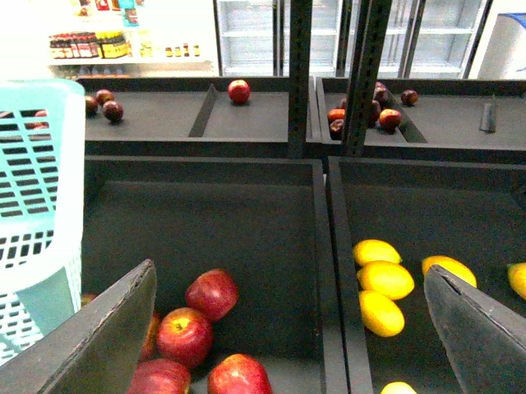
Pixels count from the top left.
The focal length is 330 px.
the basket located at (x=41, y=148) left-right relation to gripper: Left
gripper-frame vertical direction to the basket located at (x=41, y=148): Down
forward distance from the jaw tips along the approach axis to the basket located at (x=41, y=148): 31.9 centimeters
